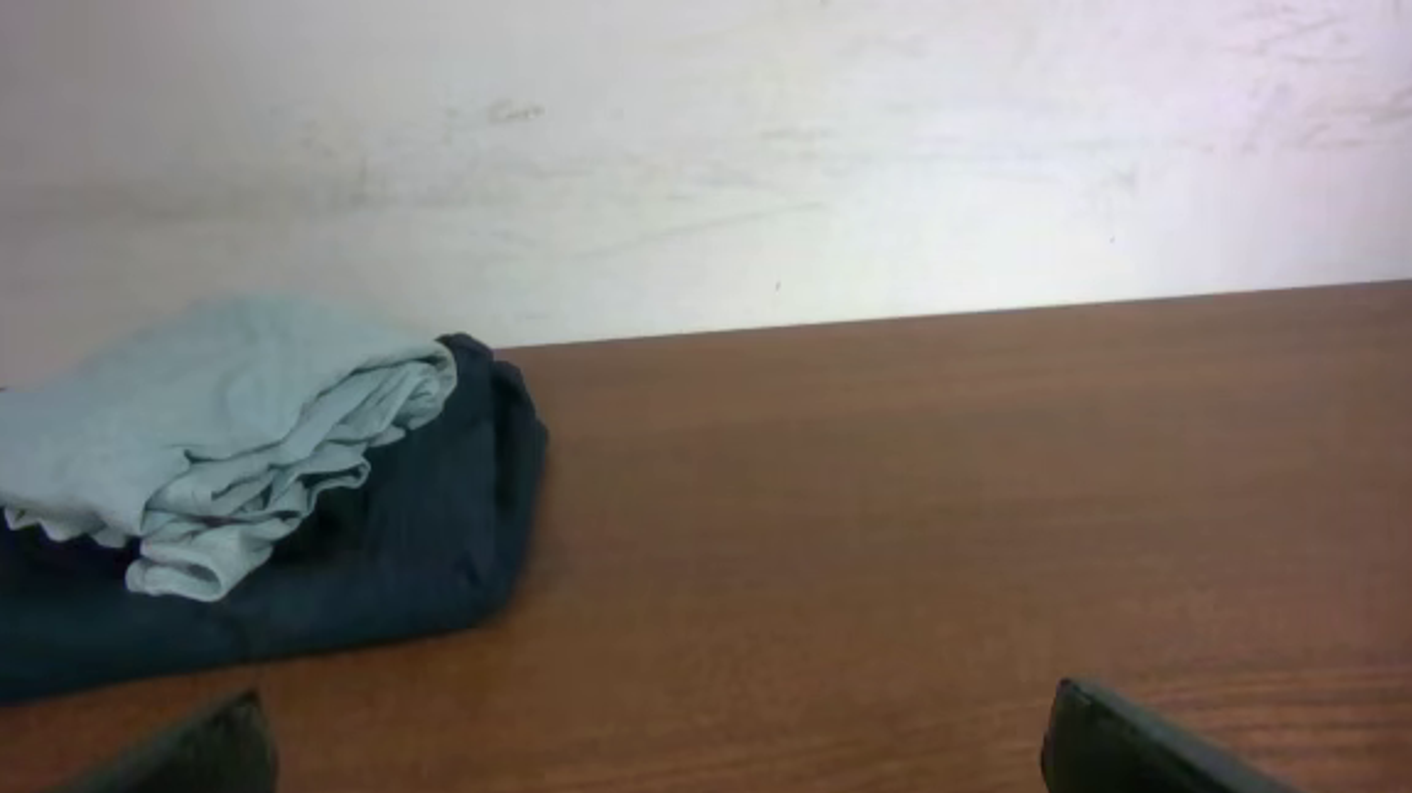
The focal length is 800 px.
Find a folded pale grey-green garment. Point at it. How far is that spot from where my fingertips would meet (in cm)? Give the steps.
Where the fingertips would meet: at (657, 726), depth ≈ 9.5 cm
Folded pale grey-green garment: at (197, 430), depth ≈ 33.5 cm
Forward = object depth − fingertip depth = 33.5 − 9.5 = 24.0 cm
Right of the fingertips ≈ -19.7 cm
Down from the fingertips ≈ -3.9 cm
Distance = √(forward² + right² + down²) = √(24.0² + (-19.7)² + (-3.9)²) = 31.3 cm
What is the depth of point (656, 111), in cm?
54.1
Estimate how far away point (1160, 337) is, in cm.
57.7
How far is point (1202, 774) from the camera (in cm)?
6.9
